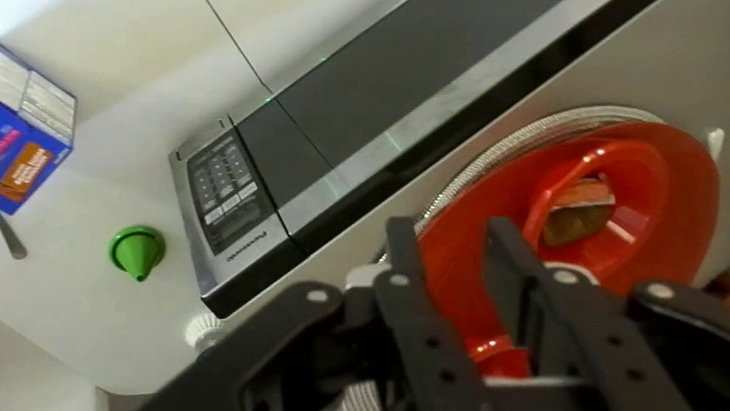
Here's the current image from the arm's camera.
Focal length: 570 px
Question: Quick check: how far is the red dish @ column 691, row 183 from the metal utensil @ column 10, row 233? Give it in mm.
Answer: It's about 765 mm.

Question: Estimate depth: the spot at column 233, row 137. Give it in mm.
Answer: It's about 625 mm away.

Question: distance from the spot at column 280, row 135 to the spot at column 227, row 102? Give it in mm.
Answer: Looks like 156 mm.

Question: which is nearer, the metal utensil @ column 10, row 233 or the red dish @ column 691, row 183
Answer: It's the red dish.

